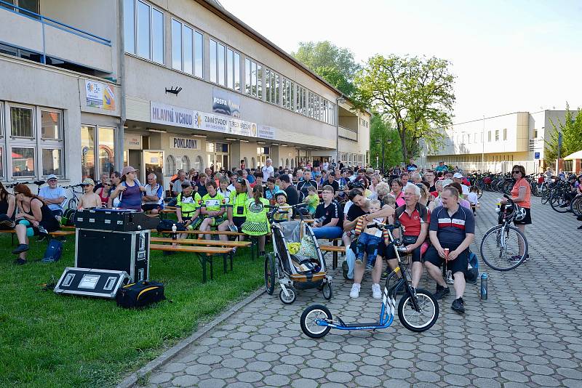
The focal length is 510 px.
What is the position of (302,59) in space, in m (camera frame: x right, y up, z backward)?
(1.75, 20.79, -78.50)

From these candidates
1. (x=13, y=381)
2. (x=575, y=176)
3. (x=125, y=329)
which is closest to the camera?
(x=13, y=381)

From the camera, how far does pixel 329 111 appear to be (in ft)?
151

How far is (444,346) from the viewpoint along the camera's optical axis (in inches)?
206

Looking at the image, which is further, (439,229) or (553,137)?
(553,137)

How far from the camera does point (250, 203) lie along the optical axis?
9.44m

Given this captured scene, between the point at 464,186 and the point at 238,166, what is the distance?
1671 cm

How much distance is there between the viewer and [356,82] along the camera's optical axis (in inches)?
1794

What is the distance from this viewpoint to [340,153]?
50.1 m

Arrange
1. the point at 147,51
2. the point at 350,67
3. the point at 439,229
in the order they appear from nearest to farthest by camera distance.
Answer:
the point at 439,229 → the point at 147,51 → the point at 350,67

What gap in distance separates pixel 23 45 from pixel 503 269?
1193cm

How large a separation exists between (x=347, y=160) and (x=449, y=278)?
46.5 meters

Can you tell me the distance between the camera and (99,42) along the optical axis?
48.5ft

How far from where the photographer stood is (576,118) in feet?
135

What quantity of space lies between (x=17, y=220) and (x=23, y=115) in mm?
4294

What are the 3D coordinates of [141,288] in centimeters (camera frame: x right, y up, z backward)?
(-189, -119, -641)

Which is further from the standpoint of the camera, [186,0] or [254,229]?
[186,0]

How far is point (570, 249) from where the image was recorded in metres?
11.4

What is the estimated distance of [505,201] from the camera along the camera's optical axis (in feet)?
32.9

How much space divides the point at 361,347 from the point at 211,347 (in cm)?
155

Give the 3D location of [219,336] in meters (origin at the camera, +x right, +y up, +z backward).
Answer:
(-0.78, -1.56, -5.52)

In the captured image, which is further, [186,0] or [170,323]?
[186,0]

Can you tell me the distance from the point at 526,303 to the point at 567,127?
4053 cm
